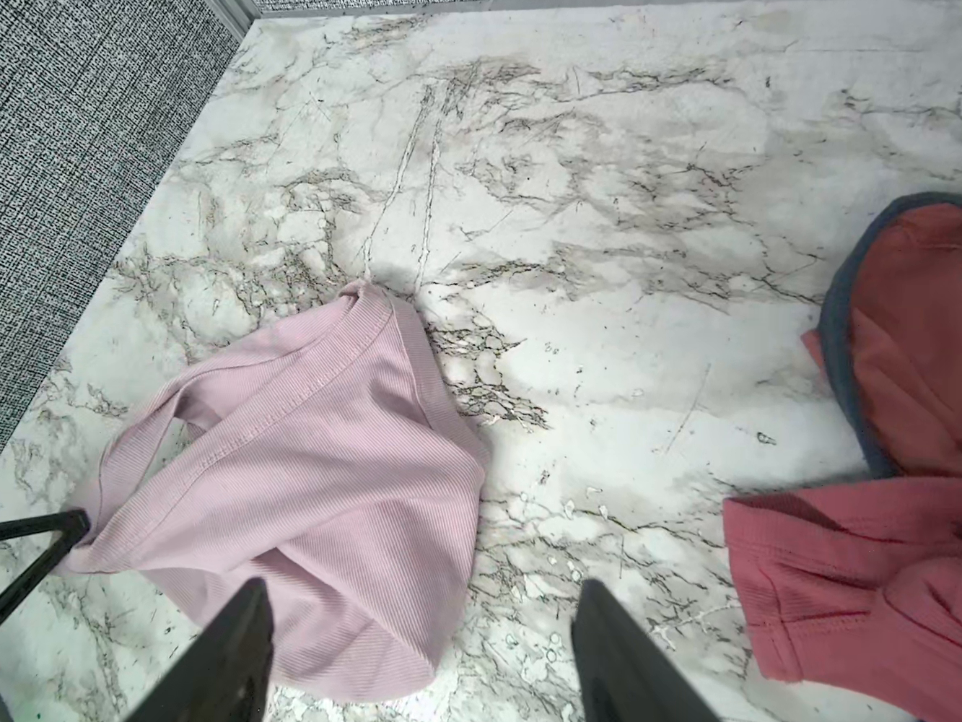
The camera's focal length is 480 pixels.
the coral-red garment located at <947, 596> distance from fingertips - 199 mm
fingertip plane to the pale pink cloth located at <322, 485> - 161 mm
TCP lateral offset to the pale pink cloth located at <322, 485> - left by 59 mm
